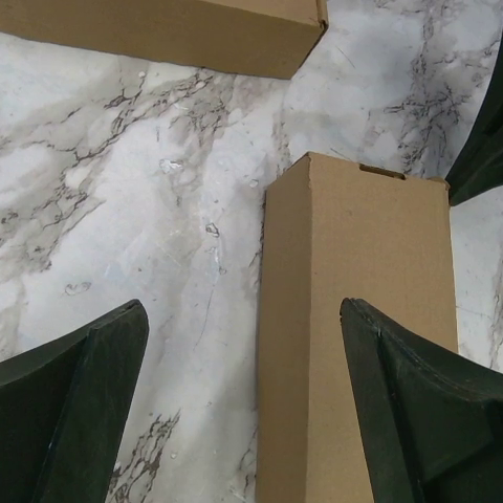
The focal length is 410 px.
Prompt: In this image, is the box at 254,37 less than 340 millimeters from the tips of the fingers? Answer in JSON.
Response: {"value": true}

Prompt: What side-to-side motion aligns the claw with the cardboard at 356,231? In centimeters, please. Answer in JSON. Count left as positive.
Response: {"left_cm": -5.5}

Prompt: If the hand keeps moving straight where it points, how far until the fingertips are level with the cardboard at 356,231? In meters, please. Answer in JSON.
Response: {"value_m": 0.063}

